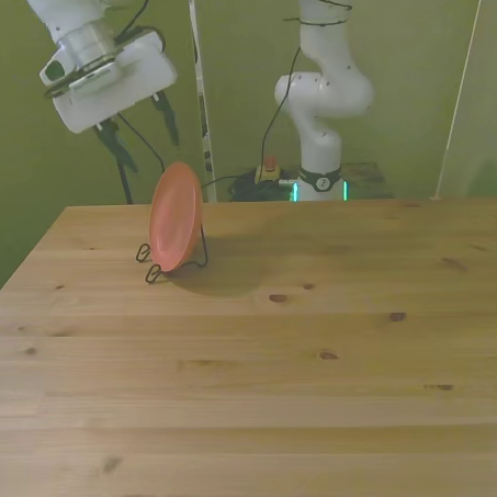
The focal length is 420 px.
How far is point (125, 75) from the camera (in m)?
0.66
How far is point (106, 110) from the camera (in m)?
0.68
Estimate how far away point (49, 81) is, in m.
0.65
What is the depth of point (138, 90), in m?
0.67
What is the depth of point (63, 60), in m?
0.63
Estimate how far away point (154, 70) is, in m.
0.66
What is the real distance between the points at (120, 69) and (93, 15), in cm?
7.9
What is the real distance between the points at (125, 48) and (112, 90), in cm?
6.7
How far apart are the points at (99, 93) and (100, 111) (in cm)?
2.7
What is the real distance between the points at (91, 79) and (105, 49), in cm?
5.8
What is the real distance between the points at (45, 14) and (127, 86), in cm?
14.0
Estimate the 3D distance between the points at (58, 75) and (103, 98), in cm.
6.9
